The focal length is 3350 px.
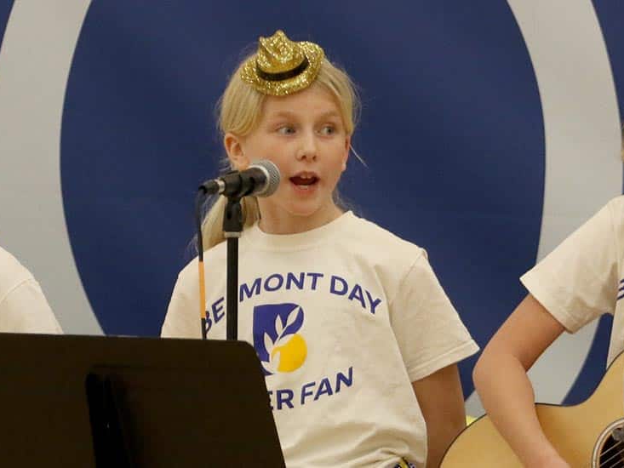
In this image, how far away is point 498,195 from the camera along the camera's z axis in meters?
8.38

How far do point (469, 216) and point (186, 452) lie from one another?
3.25 meters

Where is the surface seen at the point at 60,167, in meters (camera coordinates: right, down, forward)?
(-0.68, -0.18, 9.05)

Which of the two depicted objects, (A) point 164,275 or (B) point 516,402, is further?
(A) point 164,275

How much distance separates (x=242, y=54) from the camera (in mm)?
8794

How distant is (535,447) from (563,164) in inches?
65.2

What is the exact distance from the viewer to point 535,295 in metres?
6.93

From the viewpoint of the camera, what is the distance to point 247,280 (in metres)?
7.09

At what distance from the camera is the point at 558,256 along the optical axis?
696cm

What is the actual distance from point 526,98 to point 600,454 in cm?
180

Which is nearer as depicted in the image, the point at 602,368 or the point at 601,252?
the point at 601,252

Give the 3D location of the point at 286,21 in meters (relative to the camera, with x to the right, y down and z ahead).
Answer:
(-0.07, -0.55, 8.72)

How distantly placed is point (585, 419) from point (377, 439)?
1.42 feet

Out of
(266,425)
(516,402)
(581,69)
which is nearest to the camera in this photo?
(266,425)

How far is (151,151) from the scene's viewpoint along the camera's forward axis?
29.2 ft

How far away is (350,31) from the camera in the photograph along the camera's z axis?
8617mm

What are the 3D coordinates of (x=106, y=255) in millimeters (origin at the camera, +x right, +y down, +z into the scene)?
(-549, 58, 8996)

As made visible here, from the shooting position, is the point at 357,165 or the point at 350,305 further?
the point at 357,165

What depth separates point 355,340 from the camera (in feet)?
22.8

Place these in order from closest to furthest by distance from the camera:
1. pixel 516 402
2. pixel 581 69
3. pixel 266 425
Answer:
pixel 266 425 < pixel 516 402 < pixel 581 69

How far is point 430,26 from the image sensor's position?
8527 mm

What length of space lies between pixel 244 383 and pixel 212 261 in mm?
2246

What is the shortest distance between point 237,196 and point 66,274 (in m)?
3.12
